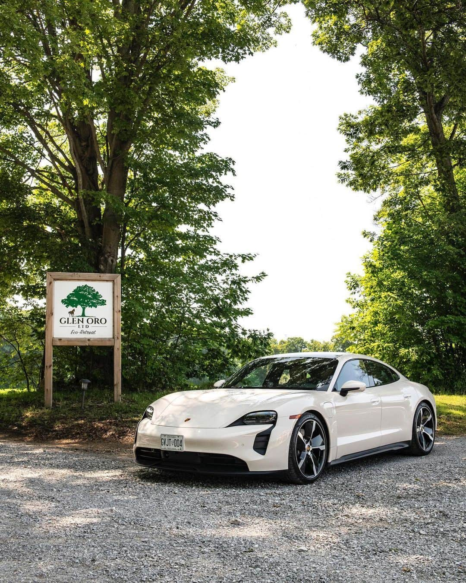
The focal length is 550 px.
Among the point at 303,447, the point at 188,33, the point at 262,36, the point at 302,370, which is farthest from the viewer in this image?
the point at 262,36

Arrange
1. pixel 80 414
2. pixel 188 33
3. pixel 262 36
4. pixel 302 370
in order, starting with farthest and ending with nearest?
pixel 262 36 → pixel 188 33 → pixel 80 414 → pixel 302 370

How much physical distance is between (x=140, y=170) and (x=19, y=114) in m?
3.72

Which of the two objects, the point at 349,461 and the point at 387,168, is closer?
the point at 349,461

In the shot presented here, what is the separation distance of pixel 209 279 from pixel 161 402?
401 inches

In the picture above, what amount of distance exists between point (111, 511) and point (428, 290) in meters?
18.6

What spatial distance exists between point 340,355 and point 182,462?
2.72 metres

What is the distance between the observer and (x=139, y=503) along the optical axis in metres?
5.15

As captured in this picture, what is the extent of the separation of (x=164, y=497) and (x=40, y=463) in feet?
9.33

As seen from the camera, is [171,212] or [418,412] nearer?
[418,412]

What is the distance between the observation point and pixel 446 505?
5160 millimetres

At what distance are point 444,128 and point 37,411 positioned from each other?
75.0 ft

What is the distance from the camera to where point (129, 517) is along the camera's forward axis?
464 cm

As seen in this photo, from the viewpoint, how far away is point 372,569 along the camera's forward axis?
3.52 metres

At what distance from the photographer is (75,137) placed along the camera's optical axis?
16609mm

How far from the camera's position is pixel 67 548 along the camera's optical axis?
3857 mm

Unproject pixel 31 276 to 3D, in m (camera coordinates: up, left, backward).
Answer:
(0.48, 6.29, -17.25)

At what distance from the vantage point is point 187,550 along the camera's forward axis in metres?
3.80

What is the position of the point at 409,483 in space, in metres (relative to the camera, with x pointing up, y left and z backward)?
(-2.12, -1.96, -6.12)

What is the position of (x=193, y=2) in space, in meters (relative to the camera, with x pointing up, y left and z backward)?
(8.41, 1.15, -16.09)

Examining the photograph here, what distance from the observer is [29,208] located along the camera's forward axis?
1622 cm

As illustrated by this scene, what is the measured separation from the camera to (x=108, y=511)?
4.84 metres

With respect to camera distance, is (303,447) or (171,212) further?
(171,212)
